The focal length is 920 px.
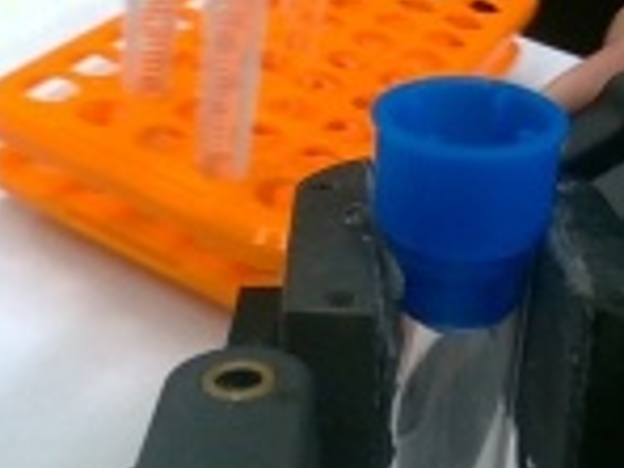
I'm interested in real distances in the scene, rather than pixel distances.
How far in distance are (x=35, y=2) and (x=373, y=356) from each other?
1.333ft

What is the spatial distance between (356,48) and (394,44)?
0.057ft

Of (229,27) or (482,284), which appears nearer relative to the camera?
(482,284)

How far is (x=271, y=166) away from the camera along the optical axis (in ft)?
0.93

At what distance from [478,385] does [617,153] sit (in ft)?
0.25

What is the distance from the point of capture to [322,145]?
0.977 ft

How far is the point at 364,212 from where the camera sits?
10.0cm

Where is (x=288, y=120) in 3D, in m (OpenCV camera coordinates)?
(-0.007, -0.038, 0.309)

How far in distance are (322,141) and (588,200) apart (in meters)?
0.20

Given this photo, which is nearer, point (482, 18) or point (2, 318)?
point (2, 318)

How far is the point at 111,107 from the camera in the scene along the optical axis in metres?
0.30

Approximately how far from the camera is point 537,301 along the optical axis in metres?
0.09

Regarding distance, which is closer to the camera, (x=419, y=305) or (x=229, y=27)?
(x=419, y=305)

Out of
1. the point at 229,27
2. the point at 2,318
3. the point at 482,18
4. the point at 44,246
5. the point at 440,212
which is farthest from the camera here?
the point at 482,18

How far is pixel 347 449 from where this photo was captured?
0.268ft

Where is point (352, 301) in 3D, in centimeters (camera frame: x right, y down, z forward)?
(0.4, 0.6, 8.2)

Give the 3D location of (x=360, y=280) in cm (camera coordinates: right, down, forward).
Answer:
(0.5, 0.4, 8.5)

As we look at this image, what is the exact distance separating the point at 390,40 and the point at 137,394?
0.573ft

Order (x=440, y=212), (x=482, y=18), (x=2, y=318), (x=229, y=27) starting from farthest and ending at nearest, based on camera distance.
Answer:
(x=482, y=18)
(x=2, y=318)
(x=229, y=27)
(x=440, y=212)

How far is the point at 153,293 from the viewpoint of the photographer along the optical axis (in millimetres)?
303

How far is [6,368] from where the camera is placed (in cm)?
27.1

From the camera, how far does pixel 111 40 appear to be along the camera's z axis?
13.12 inches

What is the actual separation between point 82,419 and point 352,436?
0.20 metres
